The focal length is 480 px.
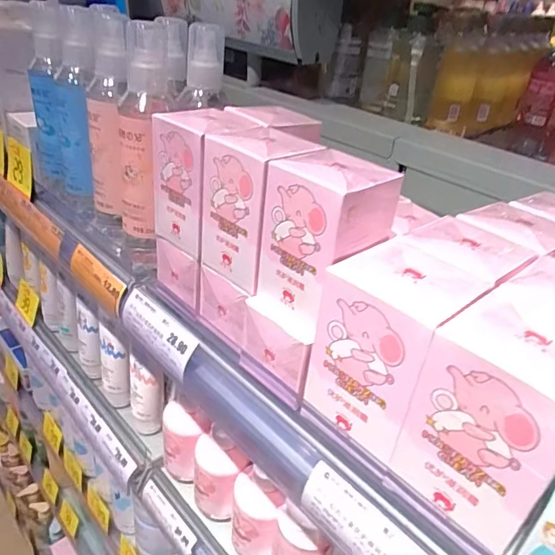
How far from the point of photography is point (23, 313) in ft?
2.435

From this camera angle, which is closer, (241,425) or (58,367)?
(241,425)

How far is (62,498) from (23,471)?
0.266m

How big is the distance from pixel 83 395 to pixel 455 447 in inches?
20.37

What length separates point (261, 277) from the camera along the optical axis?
29.4 centimetres

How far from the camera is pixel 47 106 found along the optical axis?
450 millimetres

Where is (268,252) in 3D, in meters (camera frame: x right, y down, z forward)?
(-0.005, -0.014, 0.281)

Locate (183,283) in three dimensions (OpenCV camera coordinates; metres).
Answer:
(-0.070, 0.004, 0.359)

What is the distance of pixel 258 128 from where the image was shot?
31.1 centimetres

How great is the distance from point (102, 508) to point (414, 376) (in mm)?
752

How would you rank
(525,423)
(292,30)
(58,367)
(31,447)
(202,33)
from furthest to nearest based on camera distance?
(31,447), (292,30), (58,367), (202,33), (525,423)

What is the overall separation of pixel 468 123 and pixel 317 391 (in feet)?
2.227

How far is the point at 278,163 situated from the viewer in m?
0.261

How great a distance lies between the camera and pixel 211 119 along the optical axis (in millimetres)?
319

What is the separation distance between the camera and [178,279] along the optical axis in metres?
0.361

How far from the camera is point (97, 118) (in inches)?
15.56

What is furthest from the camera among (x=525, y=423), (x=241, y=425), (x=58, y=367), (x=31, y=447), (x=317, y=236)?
(x=31, y=447)

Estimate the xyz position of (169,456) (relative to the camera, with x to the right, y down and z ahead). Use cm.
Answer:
(-11.3, 18.7, 50.3)

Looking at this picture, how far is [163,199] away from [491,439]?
25.2 centimetres

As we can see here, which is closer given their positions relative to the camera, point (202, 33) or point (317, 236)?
point (317, 236)

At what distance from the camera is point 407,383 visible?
22.8 centimetres

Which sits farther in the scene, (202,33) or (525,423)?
(202,33)

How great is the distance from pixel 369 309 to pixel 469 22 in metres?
0.698
